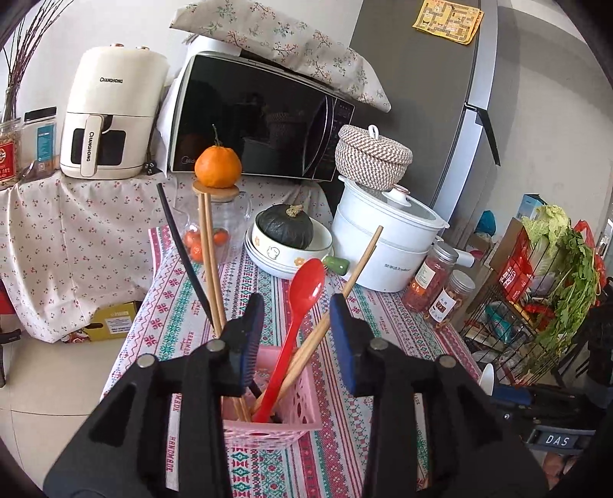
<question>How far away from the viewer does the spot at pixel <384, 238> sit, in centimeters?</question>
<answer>The spot at pixel <384, 238> sits about 38.9 centimeters away.</answer>
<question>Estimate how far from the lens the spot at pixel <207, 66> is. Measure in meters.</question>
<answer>Looks like 0.319 meters.</answer>
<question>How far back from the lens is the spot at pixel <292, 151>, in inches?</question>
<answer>Estimated at 21.8 inches.</answer>
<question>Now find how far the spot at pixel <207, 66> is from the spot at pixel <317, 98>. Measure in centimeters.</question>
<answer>They're about 27.8 centimeters apart.</answer>
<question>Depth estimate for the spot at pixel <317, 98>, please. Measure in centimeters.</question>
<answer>Approximately 49.4 centimeters.</answer>
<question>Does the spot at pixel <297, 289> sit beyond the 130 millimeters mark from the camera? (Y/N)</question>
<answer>Y</answer>
